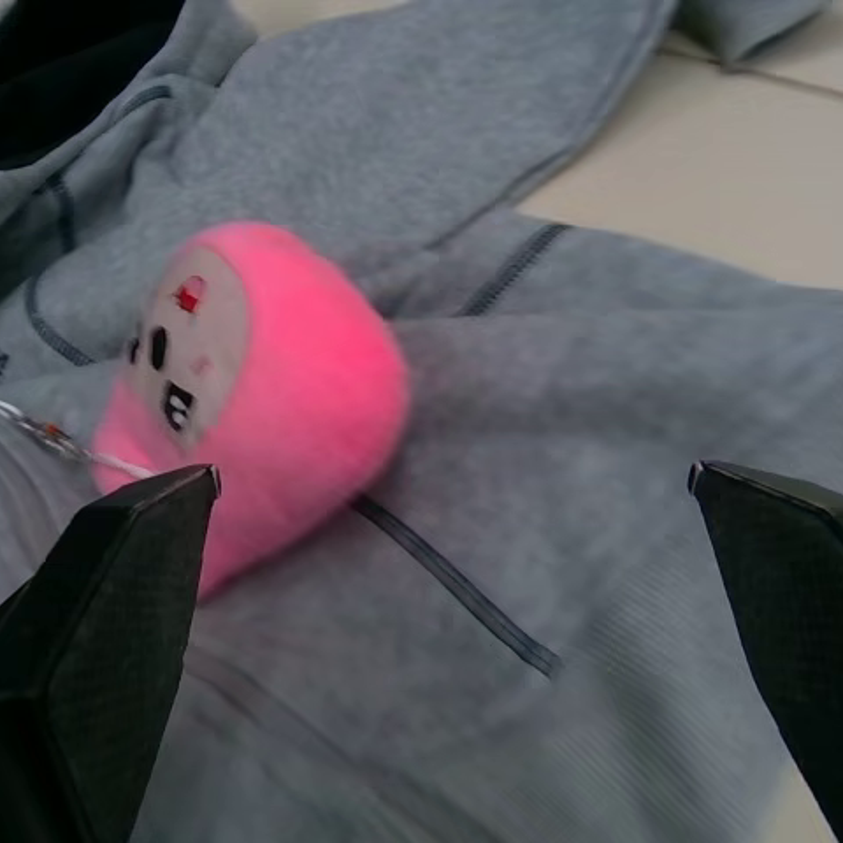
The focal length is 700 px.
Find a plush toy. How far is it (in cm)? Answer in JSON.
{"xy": [264, 373], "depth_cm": 14.3}
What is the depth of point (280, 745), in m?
0.150
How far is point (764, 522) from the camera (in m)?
0.084
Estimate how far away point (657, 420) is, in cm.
15.7
